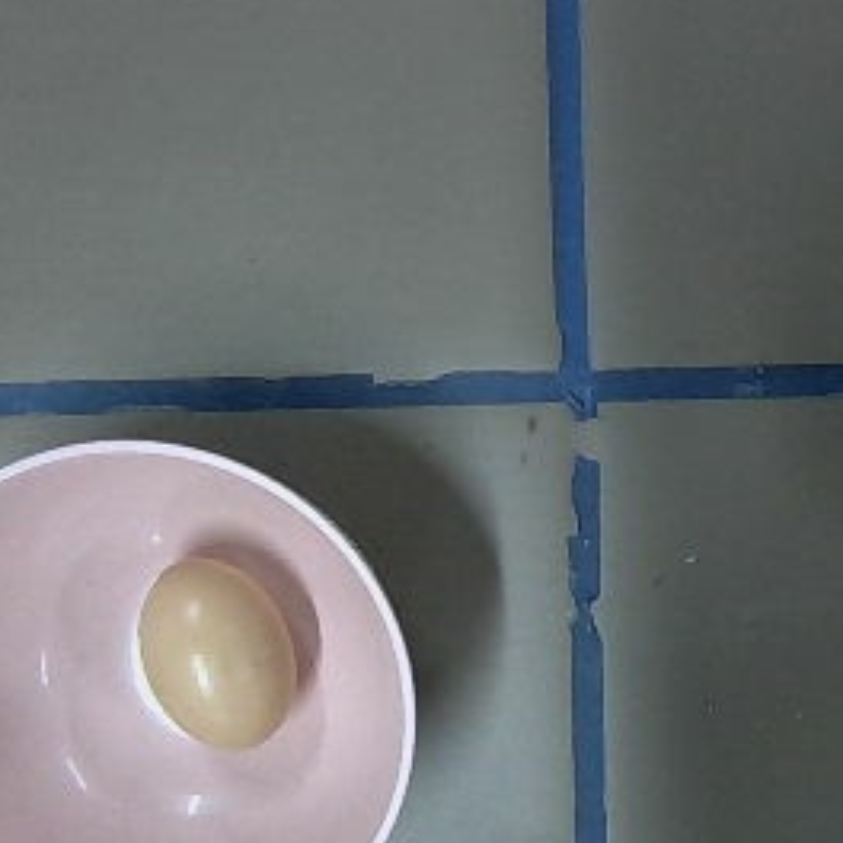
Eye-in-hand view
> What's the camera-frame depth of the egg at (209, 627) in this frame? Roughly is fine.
Approximately 43 centimetres
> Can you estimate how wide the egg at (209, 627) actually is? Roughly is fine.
Approximately 4 centimetres
